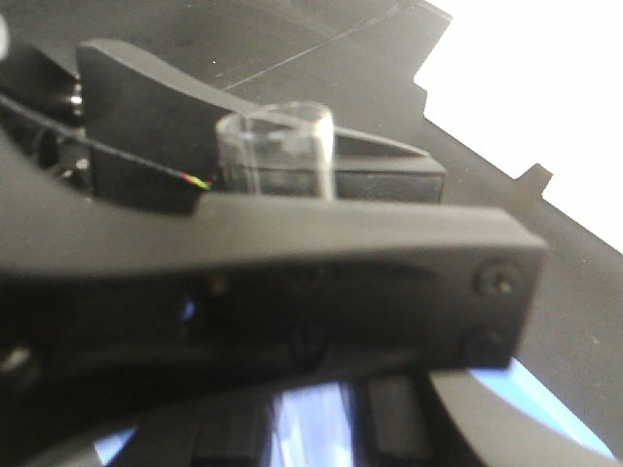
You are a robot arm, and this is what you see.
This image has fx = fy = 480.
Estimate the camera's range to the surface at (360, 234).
The surface at (360, 234) sits about 65 mm away.
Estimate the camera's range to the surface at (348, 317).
The surface at (348, 317) sits about 66 mm away.
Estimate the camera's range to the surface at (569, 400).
The surface at (569, 400) sits about 373 mm away.
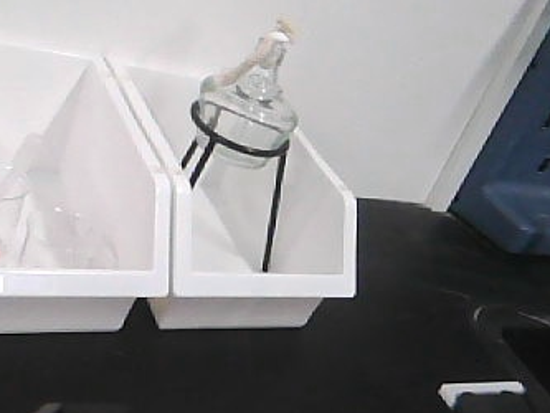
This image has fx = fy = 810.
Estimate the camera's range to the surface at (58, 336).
The surface at (58, 336) sits about 557 mm away.
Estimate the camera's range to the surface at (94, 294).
The surface at (94, 294) sits about 521 mm away.
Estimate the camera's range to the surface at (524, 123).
The surface at (524, 123) sits about 908 mm away.
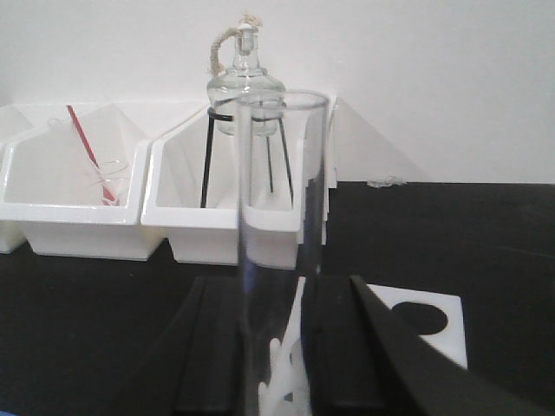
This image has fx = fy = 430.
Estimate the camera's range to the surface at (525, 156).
The surface at (525, 156) sits about 521 mm away.
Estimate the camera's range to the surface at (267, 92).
The surface at (267, 92) sits about 421 mm away.
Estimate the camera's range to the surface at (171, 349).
The surface at (171, 349) sits about 78 mm away.
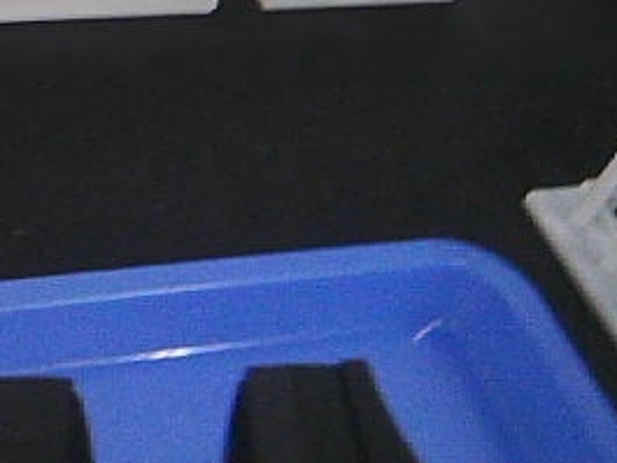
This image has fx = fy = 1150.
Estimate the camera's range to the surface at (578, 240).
The surface at (578, 240) sits about 583 mm away.
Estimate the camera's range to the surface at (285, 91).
The surface at (285, 91) sits about 600 mm away.
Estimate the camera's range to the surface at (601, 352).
The surface at (601, 352) sits about 543 mm away.
